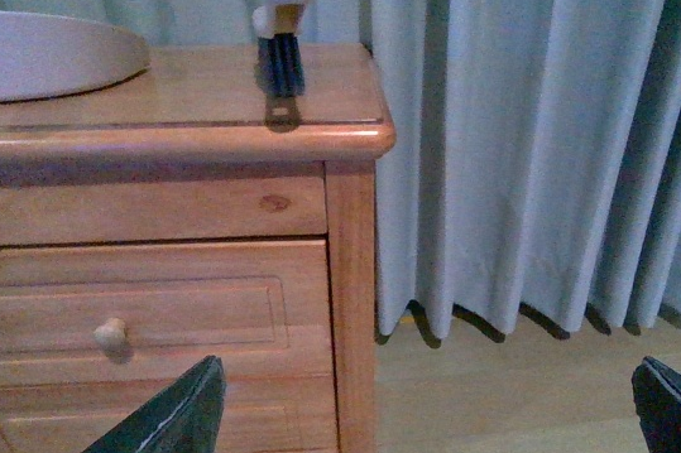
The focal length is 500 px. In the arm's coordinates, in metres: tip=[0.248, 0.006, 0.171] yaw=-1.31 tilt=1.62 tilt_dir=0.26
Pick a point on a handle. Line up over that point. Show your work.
Handle: pixel (110, 336)
Where the gripper would land: below the picture
Error right in the picture ≈ -0.242 m
Error up in the picture ≈ 0.261 m
Picture right, in the arm's axes = (cos(yaw), sin(yaw)) = (cos(-1.31), sin(-1.31)) = (0.258, -0.966)
Picture up, in the arm's axes = (-sin(yaw), cos(yaw)) = (0.966, 0.258)
Move = error right × picture right + error up × picture up = -0.242 × (0.258, -0.966) + 0.261 × (0.966, 0.258) = (0.190, 0.301) m
New position = tip + move = (0.248, 0.006) + (0.190, 0.301) = (0.438, 0.307) m
Distance to move = √(0.190² + 0.301²) = 0.356 m
Lined up already (within 0.02 m)? 0.356 ≥ 0.02, so no
